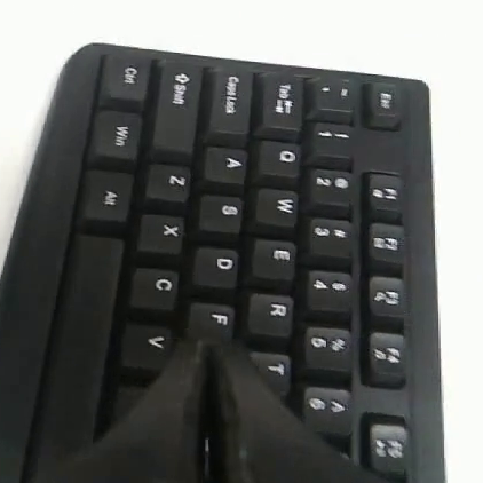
For alignment with the keyboard at [214, 199], what lateral step should the arm take (millimeters)?
Looks like 4mm right.
Report the distance the keyboard at [214, 199] lies ahead of the fingertips along the gripper's heading. In millimeters, please.
Around 83mm to go.
Vertically, in the tool's frame, how far is it from the tool tip's line to the keyboard at [214, 199] (millimeters)?
The keyboard at [214, 199] is 24mm up.
